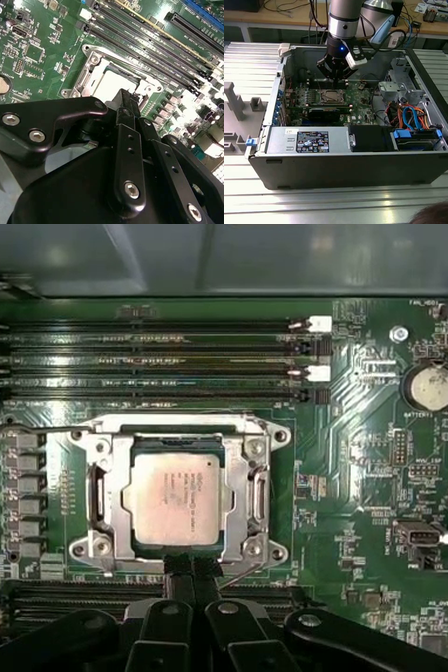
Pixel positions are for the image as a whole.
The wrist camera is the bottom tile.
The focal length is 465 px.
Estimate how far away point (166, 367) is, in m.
0.212
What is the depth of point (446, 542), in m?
0.202
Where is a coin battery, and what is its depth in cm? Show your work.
Pixel: (430, 387)
Edge pixels: (430, 365), (430, 411)
Size in pixels = 411 - 365 = 46 px
True size ≈ 2.0 cm
Depth = focal length × true size / size in pixels = 465 × 2.0 / 46 = 20.2 cm
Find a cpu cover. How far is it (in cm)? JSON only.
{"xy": [175, 443], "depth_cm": 21.2}
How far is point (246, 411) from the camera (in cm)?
21.2
